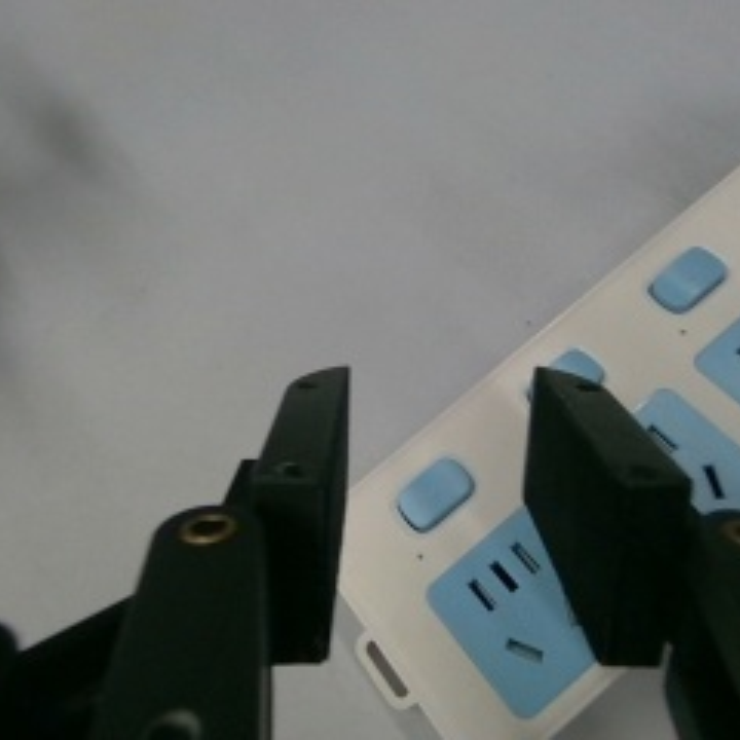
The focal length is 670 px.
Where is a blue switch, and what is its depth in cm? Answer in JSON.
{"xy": [436, 491], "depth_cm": 16.3}
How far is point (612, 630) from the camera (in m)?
0.07
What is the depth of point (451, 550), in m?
0.16
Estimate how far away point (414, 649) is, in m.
0.15
